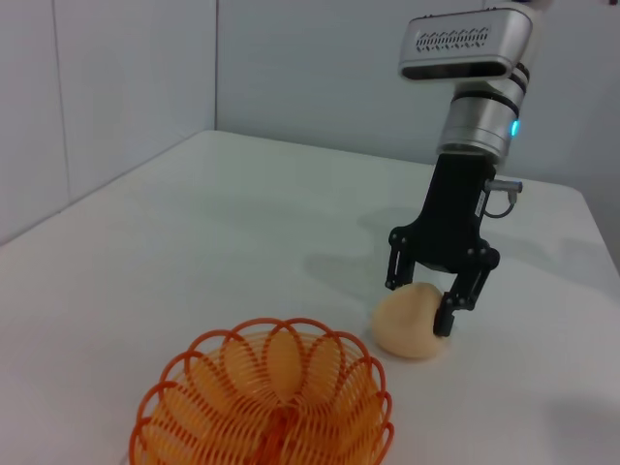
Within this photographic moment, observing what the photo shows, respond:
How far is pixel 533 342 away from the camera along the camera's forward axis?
0.50 metres

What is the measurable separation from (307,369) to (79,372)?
6.29 inches

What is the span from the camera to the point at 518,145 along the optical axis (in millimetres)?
885

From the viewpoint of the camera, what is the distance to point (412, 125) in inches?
35.39

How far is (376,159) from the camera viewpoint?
91.1cm

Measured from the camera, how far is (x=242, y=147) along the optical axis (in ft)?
2.95

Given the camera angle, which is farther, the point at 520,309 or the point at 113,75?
the point at 113,75

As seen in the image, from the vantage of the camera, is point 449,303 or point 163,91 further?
point 163,91

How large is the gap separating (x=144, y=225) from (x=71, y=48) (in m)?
0.19

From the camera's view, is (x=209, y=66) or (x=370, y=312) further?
(x=209, y=66)

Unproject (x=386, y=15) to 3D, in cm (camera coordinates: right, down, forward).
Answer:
(11.7, -31.1, 84.2)

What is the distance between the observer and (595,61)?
813 millimetres

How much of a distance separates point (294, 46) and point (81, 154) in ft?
1.27

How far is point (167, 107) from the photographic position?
808 mm

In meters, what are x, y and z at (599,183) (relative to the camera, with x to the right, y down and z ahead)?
(0.437, -0.076, 0.881)

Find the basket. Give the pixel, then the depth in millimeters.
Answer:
(263, 399), 372 millimeters

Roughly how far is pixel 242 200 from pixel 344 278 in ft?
0.68

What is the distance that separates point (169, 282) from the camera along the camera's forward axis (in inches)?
20.90
